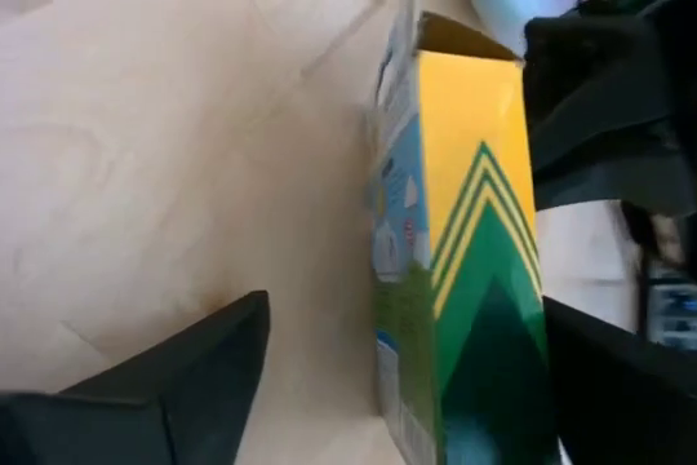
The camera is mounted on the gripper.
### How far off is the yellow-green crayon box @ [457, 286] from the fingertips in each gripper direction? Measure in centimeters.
right: 1.1; up: 1.7; back: 2.2

